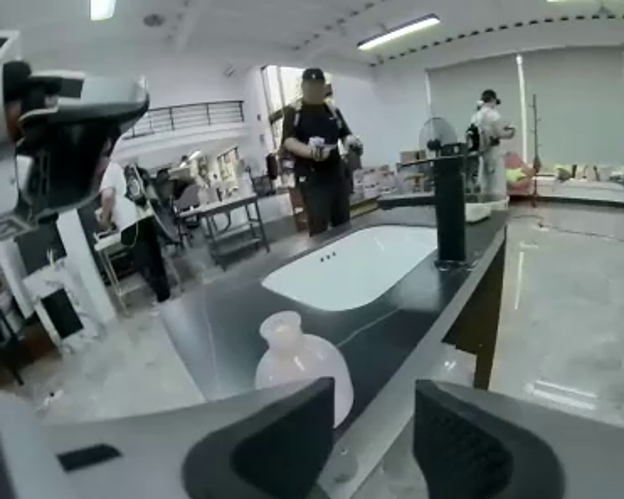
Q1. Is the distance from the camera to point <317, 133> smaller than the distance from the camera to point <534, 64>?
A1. Yes.

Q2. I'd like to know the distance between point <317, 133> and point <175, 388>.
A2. 2.00 meters.

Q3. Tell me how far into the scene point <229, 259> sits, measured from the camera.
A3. 3.40 meters.

